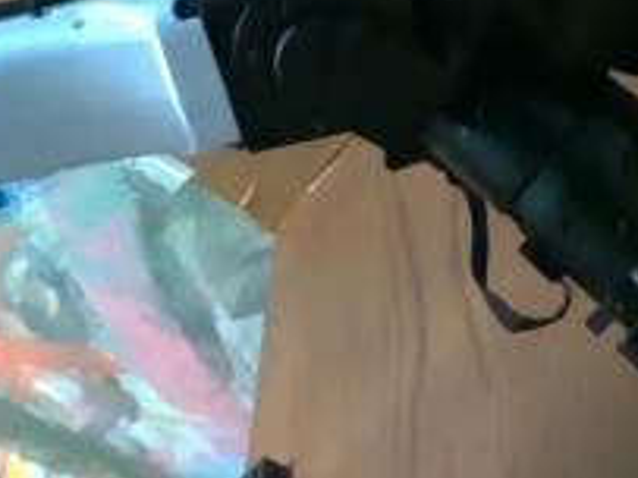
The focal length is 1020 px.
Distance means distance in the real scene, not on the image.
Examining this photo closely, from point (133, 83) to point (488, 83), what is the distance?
116 mm

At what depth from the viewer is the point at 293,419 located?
80.0cm

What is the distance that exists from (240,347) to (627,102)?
2.973ft

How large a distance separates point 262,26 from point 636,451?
0.281 metres

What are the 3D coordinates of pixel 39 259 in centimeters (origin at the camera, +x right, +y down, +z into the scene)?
(-31.2, 2.1, 114.5)

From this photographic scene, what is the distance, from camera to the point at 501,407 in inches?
22.90

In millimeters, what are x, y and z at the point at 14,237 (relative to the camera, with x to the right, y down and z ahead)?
(-336, -4, 1128)

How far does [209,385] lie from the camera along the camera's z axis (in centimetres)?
124.6

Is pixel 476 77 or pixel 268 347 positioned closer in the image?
pixel 476 77

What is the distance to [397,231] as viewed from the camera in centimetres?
81.4

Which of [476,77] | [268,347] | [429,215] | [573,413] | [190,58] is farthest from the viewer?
[268,347]

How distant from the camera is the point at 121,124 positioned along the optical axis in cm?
33.1

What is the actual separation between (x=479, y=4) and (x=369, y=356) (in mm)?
456

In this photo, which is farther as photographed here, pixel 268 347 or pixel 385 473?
pixel 268 347

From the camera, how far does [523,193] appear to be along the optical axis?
1.106ft

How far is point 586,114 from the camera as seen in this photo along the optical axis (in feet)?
1.090

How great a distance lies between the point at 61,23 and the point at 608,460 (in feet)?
1.054

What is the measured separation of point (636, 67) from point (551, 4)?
3.6 centimetres

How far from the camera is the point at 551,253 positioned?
1.118 feet

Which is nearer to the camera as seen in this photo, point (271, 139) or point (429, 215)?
point (271, 139)

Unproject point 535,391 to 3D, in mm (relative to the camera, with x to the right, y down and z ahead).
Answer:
(115, 79, 560)

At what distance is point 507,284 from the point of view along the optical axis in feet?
2.095

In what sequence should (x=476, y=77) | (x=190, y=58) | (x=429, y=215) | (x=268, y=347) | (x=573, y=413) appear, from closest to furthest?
(x=190, y=58), (x=476, y=77), (x=573, y=413), (x=429, y=215), (x=268, y=347)
